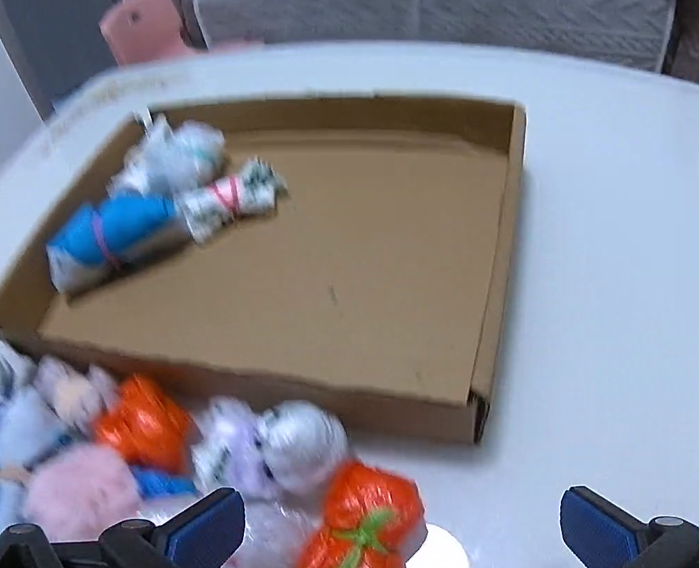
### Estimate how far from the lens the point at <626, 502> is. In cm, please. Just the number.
19.8

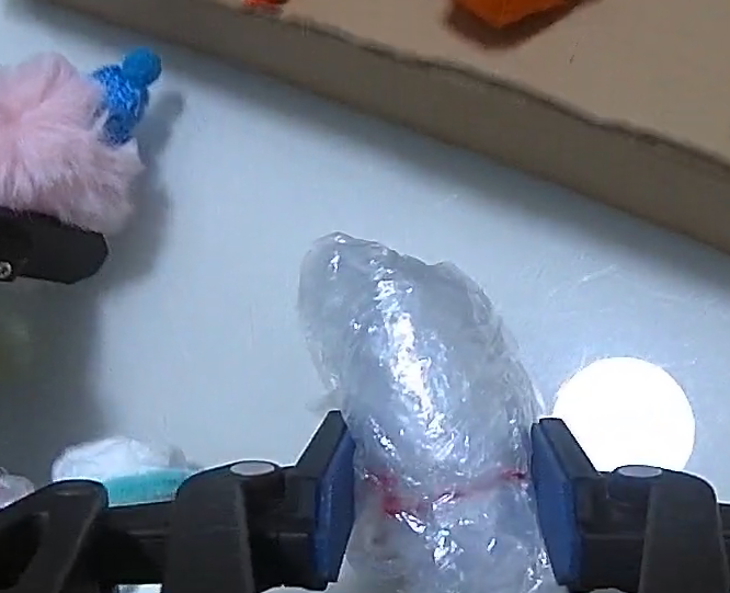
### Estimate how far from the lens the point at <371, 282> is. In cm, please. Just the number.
14.2

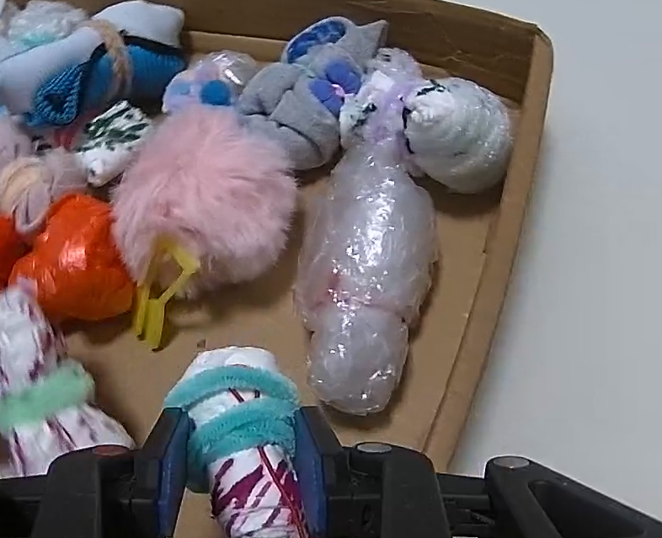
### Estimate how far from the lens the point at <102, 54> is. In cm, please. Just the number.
23.1

